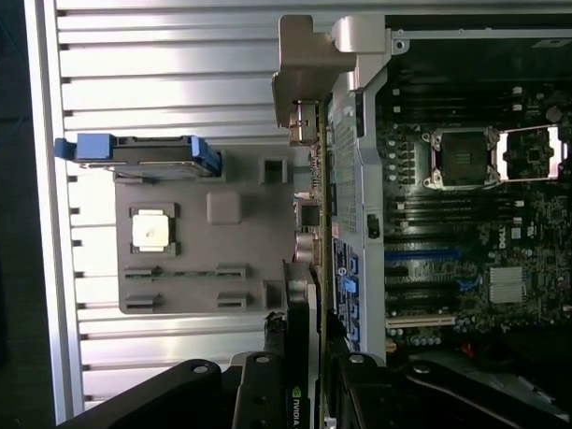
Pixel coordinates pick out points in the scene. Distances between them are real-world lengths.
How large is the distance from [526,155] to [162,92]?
45.9 centimetres

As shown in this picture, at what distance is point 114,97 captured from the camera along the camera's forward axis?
45.4 cm

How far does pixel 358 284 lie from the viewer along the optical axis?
1.048 ft

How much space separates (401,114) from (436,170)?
0.263 feet

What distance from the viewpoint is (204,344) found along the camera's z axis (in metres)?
0.47

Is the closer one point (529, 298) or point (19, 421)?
point (529, 298)

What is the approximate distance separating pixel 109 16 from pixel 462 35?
40.3 centimetres

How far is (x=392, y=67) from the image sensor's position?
386mm

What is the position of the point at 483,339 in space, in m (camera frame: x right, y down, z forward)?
(0.240, 0.152, 0.440)

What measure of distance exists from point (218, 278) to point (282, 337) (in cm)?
31.3

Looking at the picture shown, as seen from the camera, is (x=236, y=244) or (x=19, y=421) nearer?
(x=236, y=244)

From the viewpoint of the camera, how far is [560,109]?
1.491 ft

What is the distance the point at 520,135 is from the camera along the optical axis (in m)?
0.45

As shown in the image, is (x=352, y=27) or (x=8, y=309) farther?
(x=8, y=309)

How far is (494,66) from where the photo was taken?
0.39m

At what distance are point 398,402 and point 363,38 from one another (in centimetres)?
28.0

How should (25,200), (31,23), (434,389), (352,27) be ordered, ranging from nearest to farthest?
(434,389), (352,27), (31,23), (25,200)

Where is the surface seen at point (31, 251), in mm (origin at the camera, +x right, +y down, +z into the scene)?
(-936, 138, 1336)

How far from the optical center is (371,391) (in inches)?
3.48

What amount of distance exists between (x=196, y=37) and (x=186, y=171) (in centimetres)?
19.6

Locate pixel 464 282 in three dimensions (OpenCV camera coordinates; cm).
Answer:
(22.0, 8.4, 44.9)

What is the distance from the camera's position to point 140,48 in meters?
0.45

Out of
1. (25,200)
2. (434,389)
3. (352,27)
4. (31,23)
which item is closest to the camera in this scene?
(434,389)
